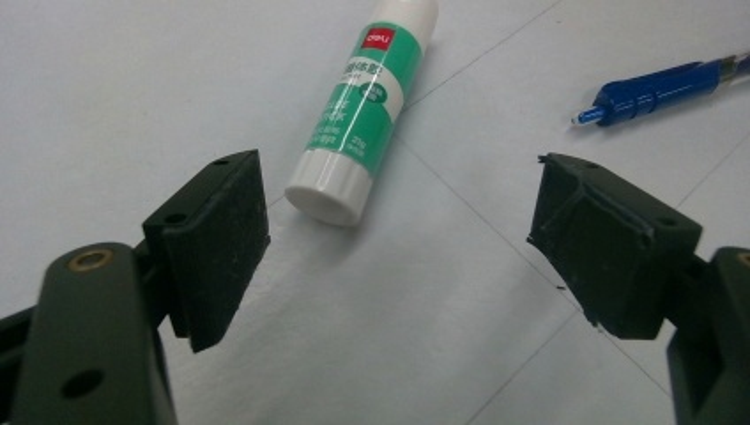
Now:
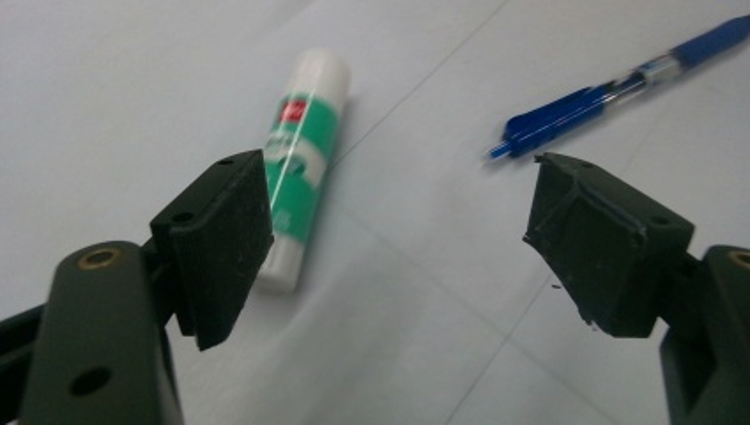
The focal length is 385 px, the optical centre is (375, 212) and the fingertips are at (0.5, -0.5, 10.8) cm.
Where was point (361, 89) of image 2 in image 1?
[444, 35]
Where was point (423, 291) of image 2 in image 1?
[490, 250]
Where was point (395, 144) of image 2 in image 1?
[475, 95]
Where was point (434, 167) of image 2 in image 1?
[515, 124]
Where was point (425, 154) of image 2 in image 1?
[506, 110]
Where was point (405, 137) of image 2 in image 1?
[487, 89]
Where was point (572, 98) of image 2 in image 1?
[679, 70]
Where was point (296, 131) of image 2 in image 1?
[381, 59]
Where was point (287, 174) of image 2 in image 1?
[369, 99]
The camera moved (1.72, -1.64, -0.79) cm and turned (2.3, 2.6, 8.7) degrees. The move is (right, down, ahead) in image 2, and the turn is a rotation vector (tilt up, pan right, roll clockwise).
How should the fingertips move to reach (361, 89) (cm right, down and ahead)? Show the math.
Same point in image 1: (444, 35)
Lens distortion: small
Corrected for the turn = (444, 35) rotated by (-2.3, -2.6, -8.7) degrees = (399, 47)
Shift in y = 47 - 89 = -42 px
Pixels from centre = 47 - 212 = -165 px
Depth = (focal length * move down - pixels from centre * move ahead) / shift = (385 * (-1.64) - (-165) * (-0.79)) / (-42) = (-631.4 - 130.35) / (-42) = -761.75 / (-42) = 18.1 cm
Right of the camera = (x - centre x) * depth / focal length = (361 - 375) * 18.1 / 385 = -0.7 cm
Down from the camera = (y - centre y) * depth / focal length = (89 - 212) * 18.1 / 385 = -5.8 cm
Offset = (right, down, depth) - fingertips = (-0.7, -5.8, 18.1) - (0.5, -0.5, 10.8) = (-1.2, -5.3, 7.3) cm
Is that point where the fingertips would close? no
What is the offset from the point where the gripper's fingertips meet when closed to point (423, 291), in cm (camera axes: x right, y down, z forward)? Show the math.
Same point in image 1: (490, 250)
Lens distortion: small
Corrected for the turn = (490, 250) rotated by (-2.3, -2.6, -8.7) degrees = (477, 249)
Shift in x = 477 - 423 = 54 px
Pixels from centre = 477 - 375 = 102 px
Depth = (focal length * move right - pixels from centre * move ahead) / shift = (385 * 1.72 - 102 * (-0.79)) / 54 = (662.2 - (-80.58)) / 54 = 742.78 / 54 = 13.8 cm
Right of the camera = (x - centre x) * depth / focal length = (423 - 375) * 13.8 / 385 = 1.7 cm
Down from the camera = (y - centre y) * depth / focal length = (291 - 212) * 13.8 / 385 = 2.8 cm
Offset = (right, down, depth) - fingertips = (1.7, 2.8, 13.8) - (0.5, -0.5, 10.8) = (1.2, 3.3, 3.0) cm
Is that point where the fingertips would close? no
